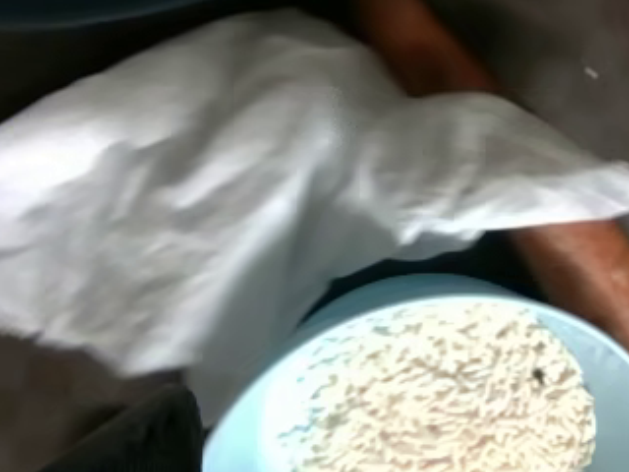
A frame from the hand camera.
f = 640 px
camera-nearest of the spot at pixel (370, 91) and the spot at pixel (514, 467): The spot at pixel (370, 91).
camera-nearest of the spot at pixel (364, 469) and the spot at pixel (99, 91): The spot at pixel (99, 91).
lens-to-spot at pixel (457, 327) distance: 0.17 m.
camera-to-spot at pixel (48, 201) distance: 0.15 m.
